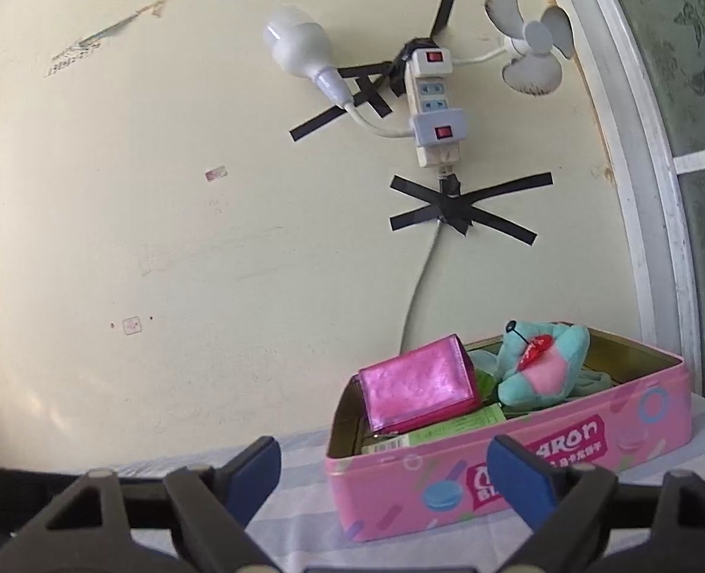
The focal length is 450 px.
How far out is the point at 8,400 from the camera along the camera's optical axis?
2.184 feet

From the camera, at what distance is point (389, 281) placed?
23.58 inches

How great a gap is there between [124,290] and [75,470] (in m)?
0.363

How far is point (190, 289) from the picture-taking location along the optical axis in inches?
24.43

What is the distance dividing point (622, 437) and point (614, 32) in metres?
0.554

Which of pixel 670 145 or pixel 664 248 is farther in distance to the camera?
pixel 664 248

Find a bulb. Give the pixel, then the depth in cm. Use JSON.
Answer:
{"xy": [298, 44], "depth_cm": 50.9}

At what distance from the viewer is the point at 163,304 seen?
2.051ft

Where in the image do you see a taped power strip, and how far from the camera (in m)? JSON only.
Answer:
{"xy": [433, 107], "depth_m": 0.541}

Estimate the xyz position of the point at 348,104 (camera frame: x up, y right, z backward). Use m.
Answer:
(0.225, -0.008, -0.523)

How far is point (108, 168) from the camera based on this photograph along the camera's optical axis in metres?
0.618

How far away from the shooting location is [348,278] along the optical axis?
0.602 meters

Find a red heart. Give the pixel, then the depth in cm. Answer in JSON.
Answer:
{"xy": [533, 353], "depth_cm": 35.7}

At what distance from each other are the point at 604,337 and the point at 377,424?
0.276 metres

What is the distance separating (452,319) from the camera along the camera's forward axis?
0.596 metres

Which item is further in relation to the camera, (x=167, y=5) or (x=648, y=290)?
(x=167, y=5)

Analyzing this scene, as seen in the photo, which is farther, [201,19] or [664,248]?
[201,19]

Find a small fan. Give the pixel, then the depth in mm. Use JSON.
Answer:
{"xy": [536, 50], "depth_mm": 416}

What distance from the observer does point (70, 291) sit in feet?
2.093

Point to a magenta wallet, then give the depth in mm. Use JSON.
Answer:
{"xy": [418, 393], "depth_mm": 375}

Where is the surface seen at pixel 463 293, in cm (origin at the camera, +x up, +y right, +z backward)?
(-0.8, 15.0, -59.2)

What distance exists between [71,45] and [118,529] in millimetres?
873
